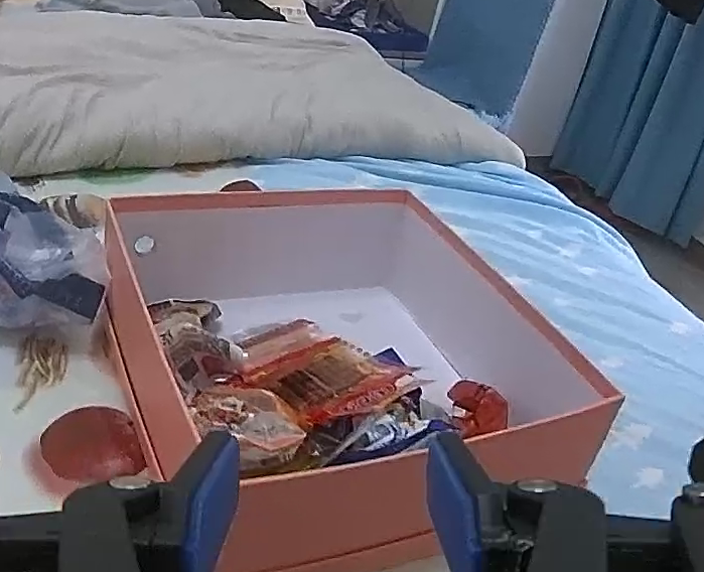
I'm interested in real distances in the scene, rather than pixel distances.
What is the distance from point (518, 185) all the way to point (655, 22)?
1.581 meters

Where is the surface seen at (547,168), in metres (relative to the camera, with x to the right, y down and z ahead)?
(0.723, -0.432, 2.708)

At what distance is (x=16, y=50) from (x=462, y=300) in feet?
2.346

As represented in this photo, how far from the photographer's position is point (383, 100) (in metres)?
1.140

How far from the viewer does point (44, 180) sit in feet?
2.794

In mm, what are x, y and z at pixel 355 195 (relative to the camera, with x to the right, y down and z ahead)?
(3, -88, 735)

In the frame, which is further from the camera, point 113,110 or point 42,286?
point 113,110

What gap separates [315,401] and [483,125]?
2.424 feet

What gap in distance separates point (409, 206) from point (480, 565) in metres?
0.665

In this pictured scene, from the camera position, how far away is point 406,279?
0.769 m

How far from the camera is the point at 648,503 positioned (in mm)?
598

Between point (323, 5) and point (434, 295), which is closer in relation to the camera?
point (434, 295)

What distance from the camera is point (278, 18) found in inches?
64.50

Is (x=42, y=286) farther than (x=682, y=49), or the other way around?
(x=682, y=49)

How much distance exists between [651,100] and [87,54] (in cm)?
194.8

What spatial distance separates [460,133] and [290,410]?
2.334ft

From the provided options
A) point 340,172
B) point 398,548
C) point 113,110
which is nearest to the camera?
point 398,548

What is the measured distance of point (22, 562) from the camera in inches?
3.43

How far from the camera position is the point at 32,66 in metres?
0.918

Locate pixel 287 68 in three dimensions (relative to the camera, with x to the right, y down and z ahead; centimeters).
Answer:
(-10.0, -34.0, 114.9)

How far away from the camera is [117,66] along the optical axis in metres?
1.008

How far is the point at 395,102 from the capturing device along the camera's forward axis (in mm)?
1145

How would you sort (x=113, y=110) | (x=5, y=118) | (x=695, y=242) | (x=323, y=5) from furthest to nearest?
1. (x=695, y=242)
2. (x=323, y=5)
3. (x=113, y=110)
4. (x=5, y=118)
